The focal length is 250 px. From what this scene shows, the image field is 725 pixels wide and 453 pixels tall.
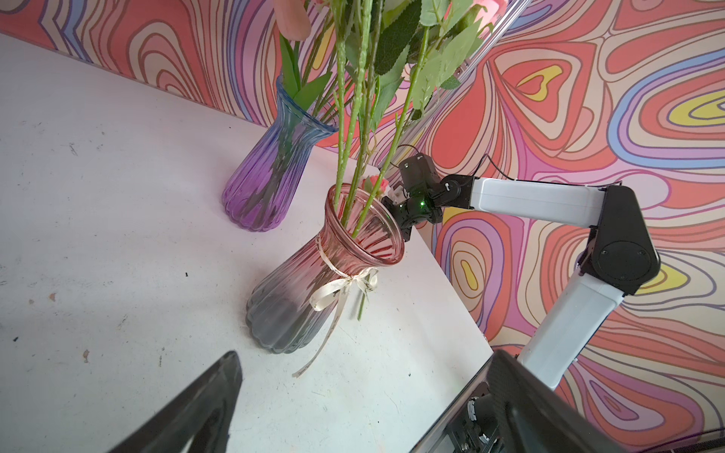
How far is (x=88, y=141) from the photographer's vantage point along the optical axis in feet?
1.151

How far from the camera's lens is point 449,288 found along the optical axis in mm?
774

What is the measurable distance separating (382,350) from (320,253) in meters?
0.282

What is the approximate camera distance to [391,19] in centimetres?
21.1

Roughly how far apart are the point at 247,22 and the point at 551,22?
2.644 ft

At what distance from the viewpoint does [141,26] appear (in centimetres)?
45.8

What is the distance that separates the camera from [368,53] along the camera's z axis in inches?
8.69

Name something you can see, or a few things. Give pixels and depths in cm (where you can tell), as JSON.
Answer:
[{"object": "pink glass vase", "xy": [292, 310]}, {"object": "cream ribbon", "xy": [340, 289], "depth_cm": 26.8}]

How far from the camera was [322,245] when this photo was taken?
258 mm

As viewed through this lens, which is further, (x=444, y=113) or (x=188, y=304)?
(x=444, y=113)

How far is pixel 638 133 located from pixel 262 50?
0.886 metres

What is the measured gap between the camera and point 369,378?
1.323ft

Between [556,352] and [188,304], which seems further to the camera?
[556,352]

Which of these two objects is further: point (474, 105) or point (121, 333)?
point (474, 105)

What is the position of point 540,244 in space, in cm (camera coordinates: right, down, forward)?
(48.3, 5.7, 69.8)

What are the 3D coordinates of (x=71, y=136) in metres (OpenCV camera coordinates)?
(-0.394, -0.107, 0.340)

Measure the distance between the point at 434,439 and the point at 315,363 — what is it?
232 mm

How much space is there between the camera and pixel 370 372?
16.28 inches
